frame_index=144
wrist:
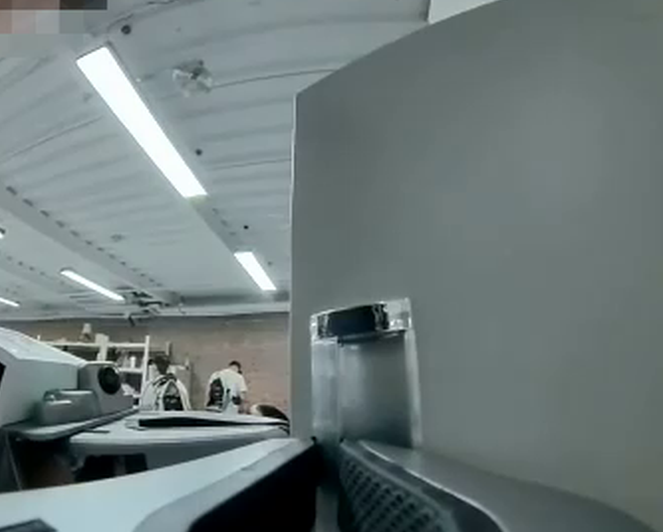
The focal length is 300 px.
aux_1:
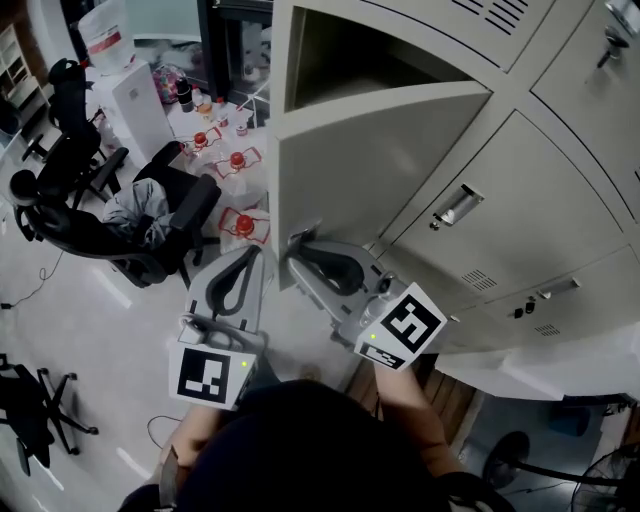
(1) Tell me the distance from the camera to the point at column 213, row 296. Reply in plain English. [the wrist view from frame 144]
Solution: The distance from the camera to the point at column 213, row 296 is 16.0 ft.
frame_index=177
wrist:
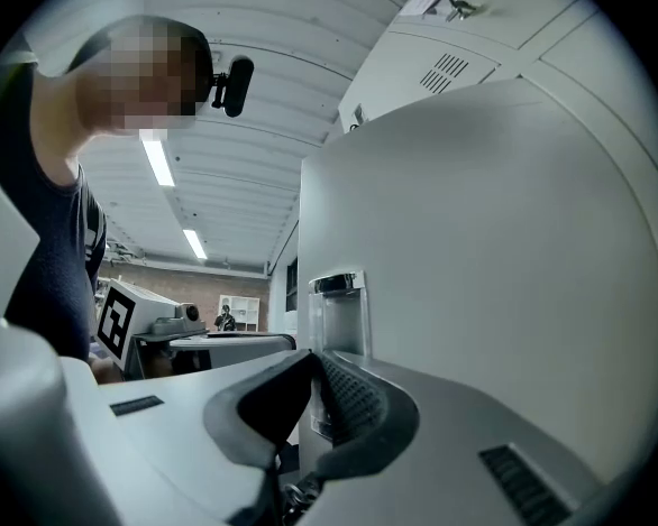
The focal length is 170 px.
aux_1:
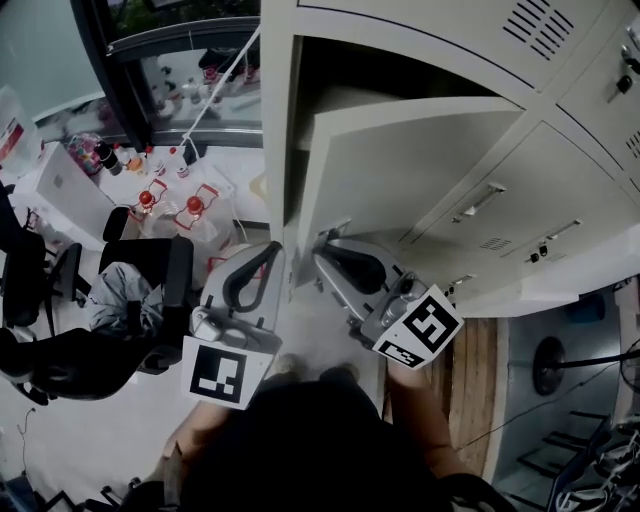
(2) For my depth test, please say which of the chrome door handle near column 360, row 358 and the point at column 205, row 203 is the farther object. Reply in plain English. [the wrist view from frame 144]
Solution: Out of the chrome door handle near column 360, row 358 and the point at column 205, row 203, the one further from the camera is the point at column 205, row 203.
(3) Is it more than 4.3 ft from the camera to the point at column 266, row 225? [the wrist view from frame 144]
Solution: yes
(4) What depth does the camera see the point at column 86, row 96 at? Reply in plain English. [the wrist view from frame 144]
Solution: The distance from the camera to the point at column 86, row 96 is 5.1 ft.
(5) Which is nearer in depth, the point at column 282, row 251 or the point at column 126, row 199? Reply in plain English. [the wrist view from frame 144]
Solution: Of the point at column 282, row 251 and the point at column 126, row 199, nearest the camera position is the point at column 126, row 199.
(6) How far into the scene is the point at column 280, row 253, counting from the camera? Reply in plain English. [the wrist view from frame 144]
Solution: The point at column 280, row 253 appears at a camera distance of 12.5 ft.
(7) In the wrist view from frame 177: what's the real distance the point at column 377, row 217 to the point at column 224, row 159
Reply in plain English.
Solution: The vector from the point at column 377, row 217 to the point at column 224, row 159 has a length of 7.2 ft.
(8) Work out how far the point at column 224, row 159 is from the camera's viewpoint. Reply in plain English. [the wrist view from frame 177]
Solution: Seen from the camera, the point at column 224, row 159 lies at a depth of 5.1 ft.
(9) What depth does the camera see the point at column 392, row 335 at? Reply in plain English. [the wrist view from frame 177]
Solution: The distance between the camera and the point at column 392, row 335 comes out to 0.3 ft.
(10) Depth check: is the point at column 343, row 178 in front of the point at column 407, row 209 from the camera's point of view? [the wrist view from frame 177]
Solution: no
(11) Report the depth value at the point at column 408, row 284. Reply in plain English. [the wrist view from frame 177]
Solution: By my estimate, the point at column 408, row 284 is 0.3 ft from the camera.
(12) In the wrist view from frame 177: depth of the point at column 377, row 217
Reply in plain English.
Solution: The point at column 377, row 217 appears at a camera distance of 0.4 ft.
